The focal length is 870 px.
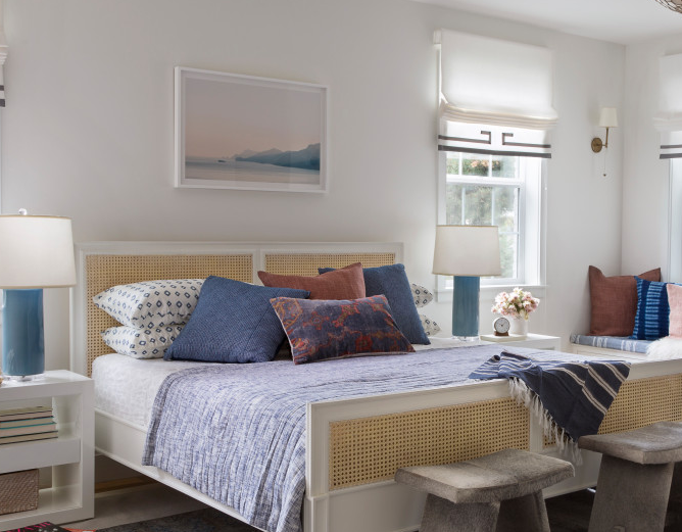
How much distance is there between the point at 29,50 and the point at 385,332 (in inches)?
77.1

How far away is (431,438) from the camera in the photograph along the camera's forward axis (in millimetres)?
2648

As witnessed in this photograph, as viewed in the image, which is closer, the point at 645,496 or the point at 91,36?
the point at 645,496

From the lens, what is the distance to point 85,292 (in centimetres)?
389

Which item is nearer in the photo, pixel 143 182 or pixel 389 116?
pixel 143 182

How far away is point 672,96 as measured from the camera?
5714mm

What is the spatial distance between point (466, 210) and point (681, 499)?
8.72 ft

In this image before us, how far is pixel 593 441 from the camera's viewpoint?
292 cm

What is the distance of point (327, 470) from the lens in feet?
7.89

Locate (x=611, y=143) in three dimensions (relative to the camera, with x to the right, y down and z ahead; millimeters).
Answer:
(1902, -863, 6051)

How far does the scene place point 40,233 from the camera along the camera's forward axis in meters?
3.42

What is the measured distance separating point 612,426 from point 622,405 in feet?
0.30

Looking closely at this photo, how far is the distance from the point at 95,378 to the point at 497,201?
9.28 feet

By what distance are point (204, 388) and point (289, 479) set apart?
0.69m

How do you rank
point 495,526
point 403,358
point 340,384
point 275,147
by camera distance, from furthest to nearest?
point 275,147 > point 403,358 > point 340,384 > point 495,526

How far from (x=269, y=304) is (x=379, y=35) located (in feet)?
6.48

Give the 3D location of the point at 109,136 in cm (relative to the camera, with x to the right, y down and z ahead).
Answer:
(-106, -59, 405)

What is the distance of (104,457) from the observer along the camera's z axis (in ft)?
13.1

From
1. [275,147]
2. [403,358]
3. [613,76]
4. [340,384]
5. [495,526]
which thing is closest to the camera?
[495,526]

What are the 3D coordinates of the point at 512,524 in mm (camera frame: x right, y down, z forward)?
(528, 798, 2657)

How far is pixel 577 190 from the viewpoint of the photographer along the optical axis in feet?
19.3

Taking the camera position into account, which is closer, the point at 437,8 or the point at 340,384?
the point at 340,384

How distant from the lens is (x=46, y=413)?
3468 millimetres
